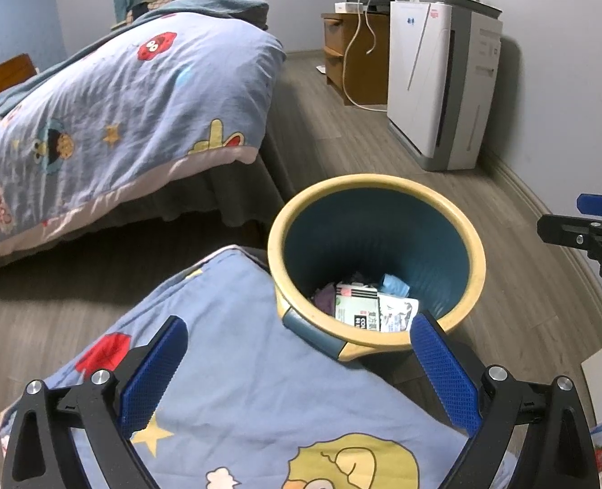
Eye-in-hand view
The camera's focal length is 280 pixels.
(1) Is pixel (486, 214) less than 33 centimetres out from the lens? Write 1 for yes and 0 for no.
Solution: 0
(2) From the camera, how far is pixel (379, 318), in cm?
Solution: 42.3 centimetres.
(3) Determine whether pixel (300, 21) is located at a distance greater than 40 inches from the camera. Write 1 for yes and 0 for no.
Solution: 1
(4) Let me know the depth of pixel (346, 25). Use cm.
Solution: 98.3 centimetres.
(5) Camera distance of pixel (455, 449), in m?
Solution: 0.172 metres.
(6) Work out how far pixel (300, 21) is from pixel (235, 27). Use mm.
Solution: 2612 millimetres.
